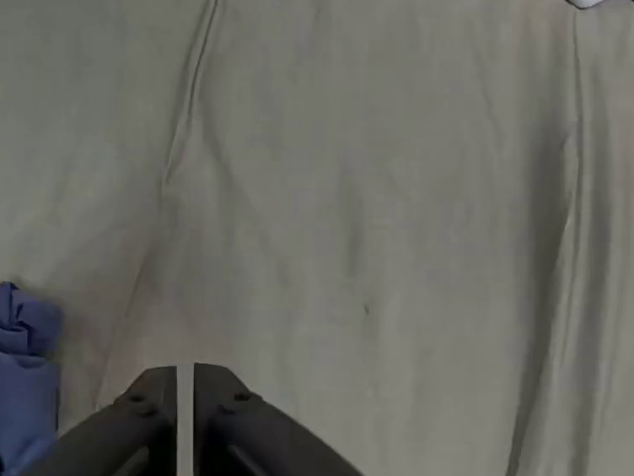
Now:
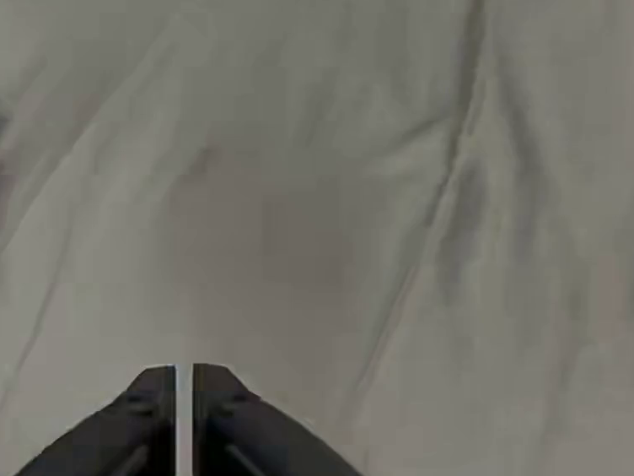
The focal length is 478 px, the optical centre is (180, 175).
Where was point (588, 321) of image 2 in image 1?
[299, 300]
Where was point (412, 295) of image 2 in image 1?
[136, 313]
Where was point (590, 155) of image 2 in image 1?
[291, 159]
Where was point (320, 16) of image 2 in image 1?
[65, 109]
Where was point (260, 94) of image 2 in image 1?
[20, 185]
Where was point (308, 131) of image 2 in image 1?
[53, 205]
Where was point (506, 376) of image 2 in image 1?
[224, 361]
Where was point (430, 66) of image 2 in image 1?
[147, 127]
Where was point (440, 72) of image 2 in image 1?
[154, 130]
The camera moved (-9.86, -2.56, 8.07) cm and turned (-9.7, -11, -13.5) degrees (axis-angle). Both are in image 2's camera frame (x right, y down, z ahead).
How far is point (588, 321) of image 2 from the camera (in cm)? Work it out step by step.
In image 1: (299, 300)
Lens distortion: too large to triangulate
Depth ≈ 17.3 cm
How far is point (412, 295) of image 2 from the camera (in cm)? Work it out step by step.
In image 1: (136, 313)
Lens distortion: too large to triangulate
Depth ≈ 21.2 cm
